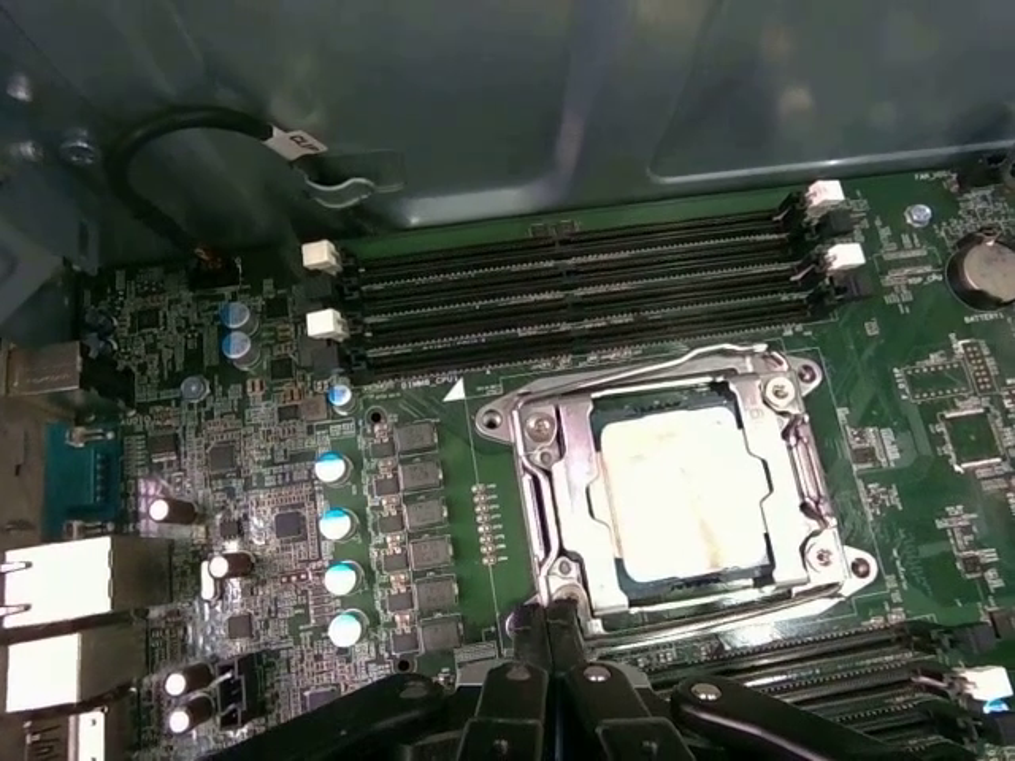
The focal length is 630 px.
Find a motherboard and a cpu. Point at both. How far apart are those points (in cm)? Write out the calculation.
Motherboard: at (240, 474), depth ≈ 17.2 cm
Cpu: at (687, 484), depth ≈ 16.8 cm
Gap across the image ≈ 12.1 cm
Depth gap = 17.2 - 16.8 = 0.4 cm
Distance = √(gap across the image² + depth gap²) = √(12.1² + 0.4²) = 12.1 cm
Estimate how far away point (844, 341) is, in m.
0.19
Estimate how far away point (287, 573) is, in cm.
16.6
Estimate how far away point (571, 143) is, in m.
0.17
